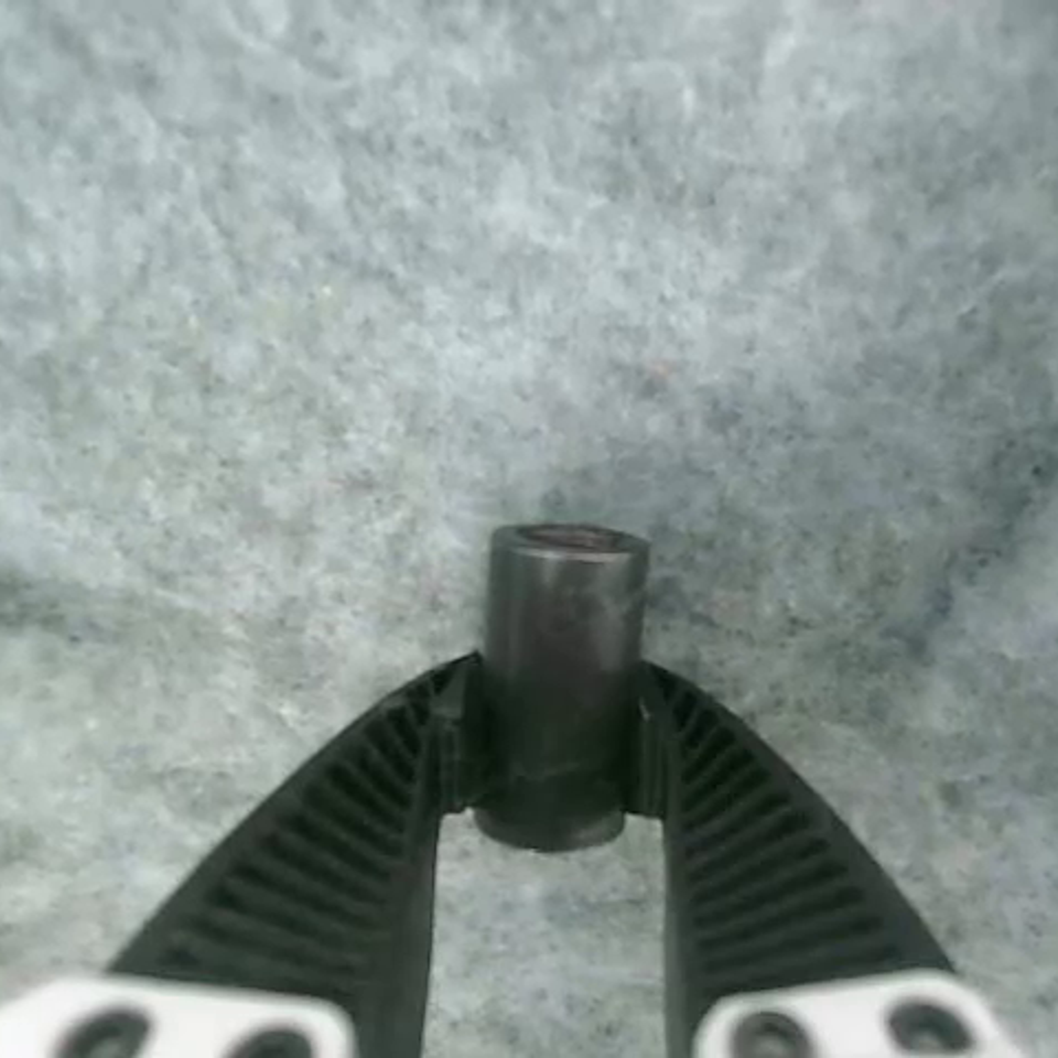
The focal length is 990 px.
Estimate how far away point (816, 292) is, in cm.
12.0
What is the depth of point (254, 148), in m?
0.116
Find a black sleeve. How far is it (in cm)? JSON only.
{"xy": [569, 583], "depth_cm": 10.8}
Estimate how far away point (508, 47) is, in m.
0.115
